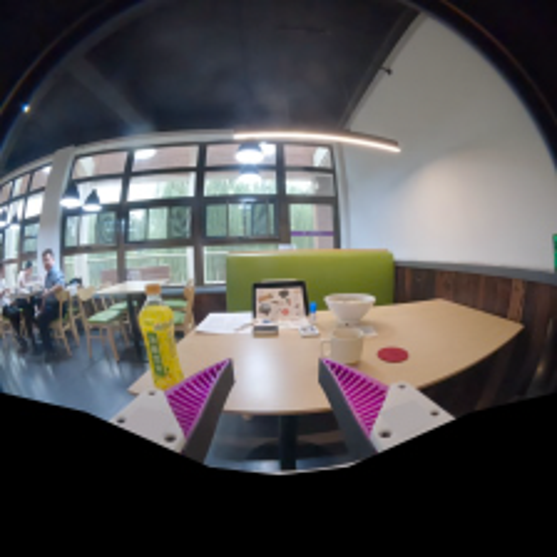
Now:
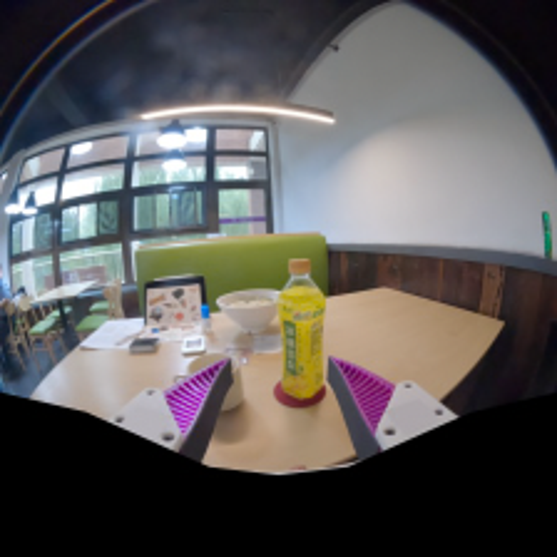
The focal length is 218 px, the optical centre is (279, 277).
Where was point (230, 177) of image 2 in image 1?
[298, 192]
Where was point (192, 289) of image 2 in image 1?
[296, 291]
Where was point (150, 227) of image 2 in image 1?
[223, 234]
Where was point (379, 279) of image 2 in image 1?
[436, 292]
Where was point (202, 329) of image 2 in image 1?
[309, 321]
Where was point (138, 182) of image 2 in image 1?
[207, 191]
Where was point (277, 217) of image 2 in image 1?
[344, 232]
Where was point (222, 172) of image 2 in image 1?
[291, 187]
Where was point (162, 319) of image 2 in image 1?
[270, 313]
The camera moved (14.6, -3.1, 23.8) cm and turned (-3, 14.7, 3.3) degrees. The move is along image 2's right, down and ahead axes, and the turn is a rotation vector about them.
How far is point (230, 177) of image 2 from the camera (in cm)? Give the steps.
Same point in image 1: (298, 192)
Lens distortion: too large to triangulate
Estimated depth ~ 305.5 cm
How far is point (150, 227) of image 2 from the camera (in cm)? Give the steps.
Same point in image 1: (223, 234)
Lens distortion: too large to triangulate
Estimated depth ~ 271.8 cm
